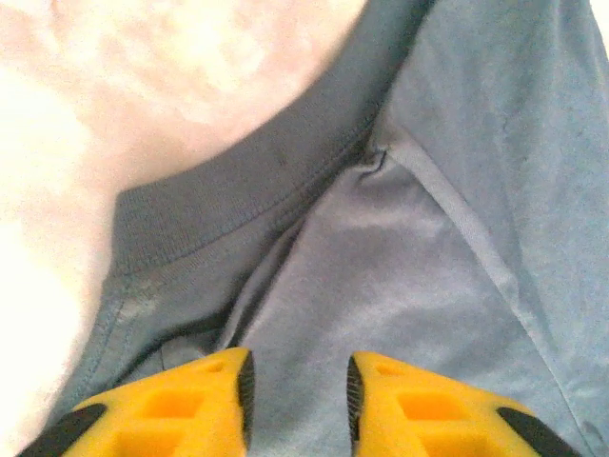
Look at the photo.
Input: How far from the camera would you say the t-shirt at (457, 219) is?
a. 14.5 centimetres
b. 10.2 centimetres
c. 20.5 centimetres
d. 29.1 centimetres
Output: a.
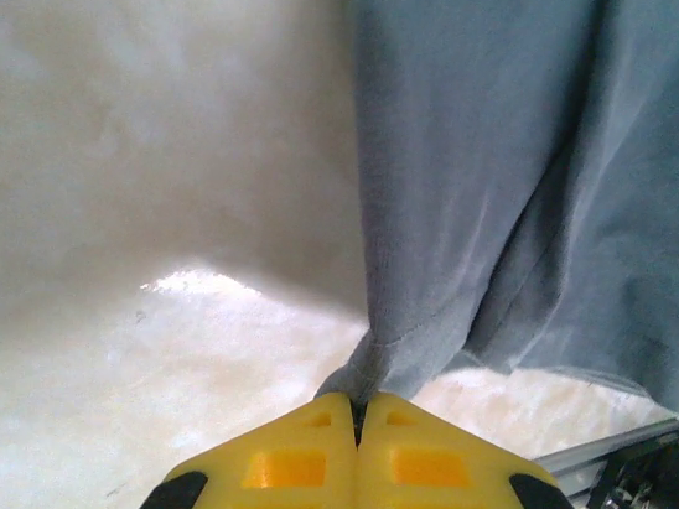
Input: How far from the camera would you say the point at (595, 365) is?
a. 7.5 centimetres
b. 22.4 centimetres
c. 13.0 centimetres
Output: b.
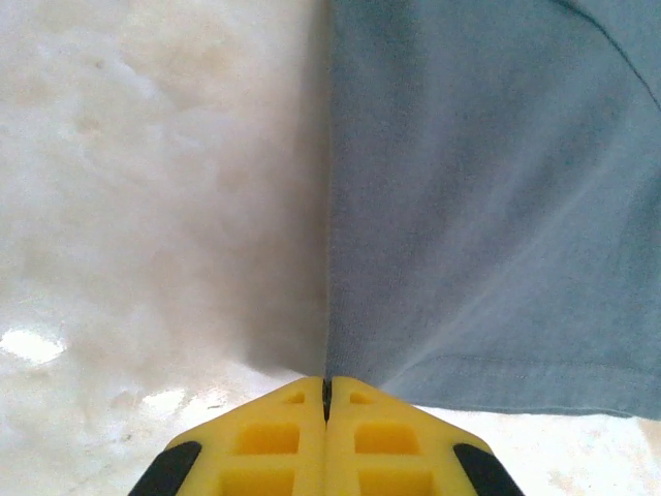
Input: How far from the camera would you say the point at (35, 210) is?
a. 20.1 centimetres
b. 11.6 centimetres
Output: b.
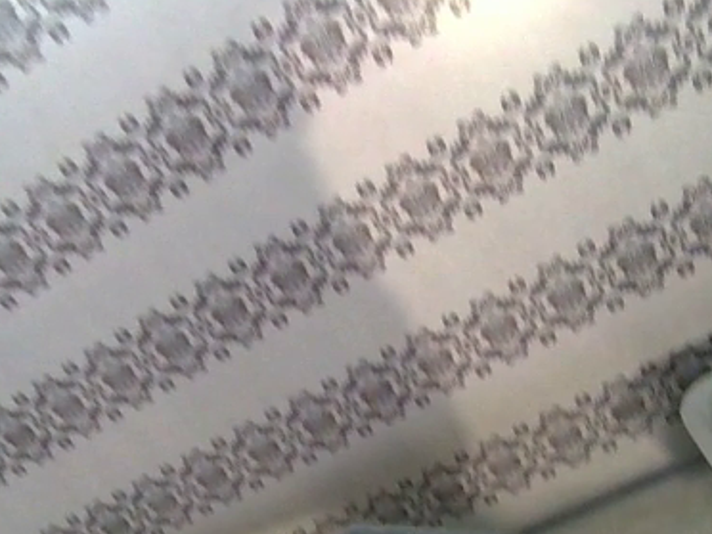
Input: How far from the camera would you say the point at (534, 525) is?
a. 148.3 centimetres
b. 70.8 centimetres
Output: b.
